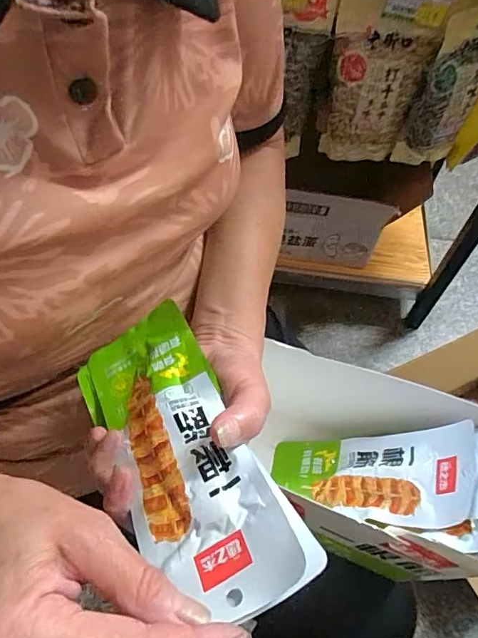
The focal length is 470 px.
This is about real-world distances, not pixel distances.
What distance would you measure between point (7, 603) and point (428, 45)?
2.724 ft

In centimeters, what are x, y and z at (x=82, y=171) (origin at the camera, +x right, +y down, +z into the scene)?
(-7.8, -7.3, 23.5)

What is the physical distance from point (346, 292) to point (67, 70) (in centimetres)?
105.4

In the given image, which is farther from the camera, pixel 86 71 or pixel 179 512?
pixel 179 512

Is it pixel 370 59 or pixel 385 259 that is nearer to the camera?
pixel 370 59

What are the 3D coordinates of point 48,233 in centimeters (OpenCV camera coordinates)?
(-9.1, -4.1, 22.6)

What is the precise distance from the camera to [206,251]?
381 millimetres

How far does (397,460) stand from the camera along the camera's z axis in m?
0.36

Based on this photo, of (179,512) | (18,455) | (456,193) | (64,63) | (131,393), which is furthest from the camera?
(456,193)

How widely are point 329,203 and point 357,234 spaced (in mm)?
85

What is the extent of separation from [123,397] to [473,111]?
83.2 cm

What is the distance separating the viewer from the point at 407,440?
364 mm

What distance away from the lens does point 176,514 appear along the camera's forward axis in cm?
23.4

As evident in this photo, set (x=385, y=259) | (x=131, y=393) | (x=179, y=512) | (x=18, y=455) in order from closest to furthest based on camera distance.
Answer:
(x=179, y=512) → (x=131, y=393) → (x=18, y=455) → (x=385, y=259)

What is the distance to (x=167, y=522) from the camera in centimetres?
23.4

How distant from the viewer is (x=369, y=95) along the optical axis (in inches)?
29.78

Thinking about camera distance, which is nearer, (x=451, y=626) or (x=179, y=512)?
(x=179, y=512)

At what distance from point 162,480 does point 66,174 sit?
16.3cm

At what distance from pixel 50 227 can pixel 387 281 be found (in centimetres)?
97.9

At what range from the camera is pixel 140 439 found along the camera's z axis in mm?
261

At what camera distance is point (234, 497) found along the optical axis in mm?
231

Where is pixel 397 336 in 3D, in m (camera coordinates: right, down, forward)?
(0.374, 0.043, 1.094)

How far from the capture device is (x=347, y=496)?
0.37 m
